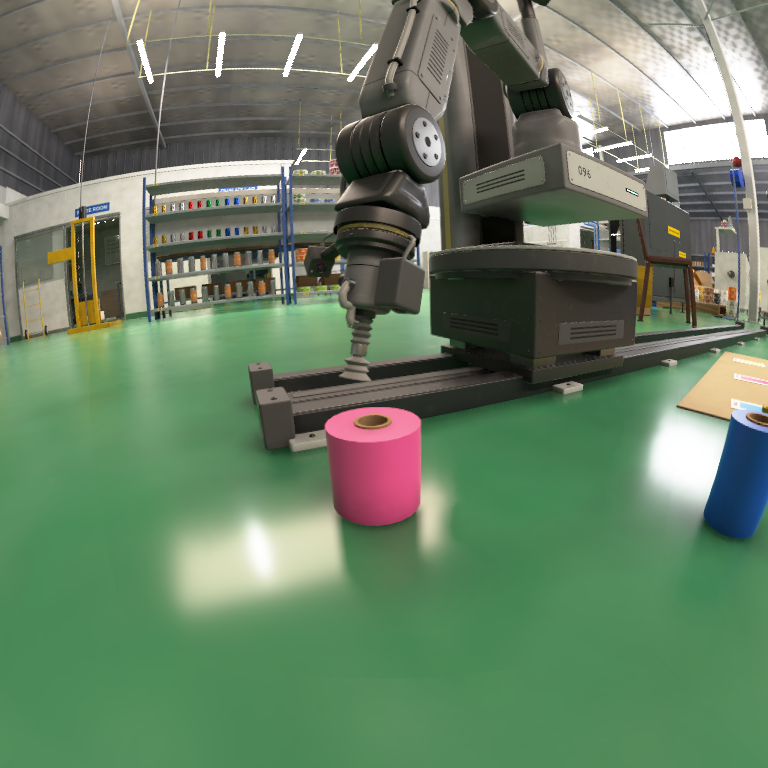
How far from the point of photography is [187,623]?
18.2 cm

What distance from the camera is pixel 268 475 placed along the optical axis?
0.382 m

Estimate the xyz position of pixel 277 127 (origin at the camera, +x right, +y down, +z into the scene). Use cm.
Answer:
(-334.8, -806.4, 955.0)

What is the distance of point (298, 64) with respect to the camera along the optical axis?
608.6cm

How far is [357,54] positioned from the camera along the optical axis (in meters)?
5.951

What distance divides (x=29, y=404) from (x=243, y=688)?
3.276 ft

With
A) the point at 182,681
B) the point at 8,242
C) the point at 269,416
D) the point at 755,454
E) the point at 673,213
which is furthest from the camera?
the point at 8,242

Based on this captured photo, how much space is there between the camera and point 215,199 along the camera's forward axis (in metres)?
4.328

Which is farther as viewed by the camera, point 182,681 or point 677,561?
point 677,561

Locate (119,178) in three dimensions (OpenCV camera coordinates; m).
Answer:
(-5.204, -4.043, 5.303)

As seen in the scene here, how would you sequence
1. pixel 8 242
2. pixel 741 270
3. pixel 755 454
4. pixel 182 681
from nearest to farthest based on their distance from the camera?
pixel 182 681 < pixel 755 454 < pixel 741 270 < pixel 8 242

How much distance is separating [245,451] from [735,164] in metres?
5.031

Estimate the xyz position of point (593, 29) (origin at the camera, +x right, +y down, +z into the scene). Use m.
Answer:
(4.061, -6.872, 4.082)

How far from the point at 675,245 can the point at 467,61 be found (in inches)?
130.45

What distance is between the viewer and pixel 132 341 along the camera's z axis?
187.7 centimetres

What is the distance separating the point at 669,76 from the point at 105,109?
44.820 ft

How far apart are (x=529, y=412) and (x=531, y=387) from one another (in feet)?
0.281

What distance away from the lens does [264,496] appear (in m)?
0.340

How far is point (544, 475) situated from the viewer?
0.355 m

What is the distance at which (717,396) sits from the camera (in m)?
0.525

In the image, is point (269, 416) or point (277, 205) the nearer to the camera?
point (269, 416)

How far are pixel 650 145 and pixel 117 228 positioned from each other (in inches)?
670.82

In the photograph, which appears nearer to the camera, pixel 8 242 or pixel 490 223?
pixel 490 223
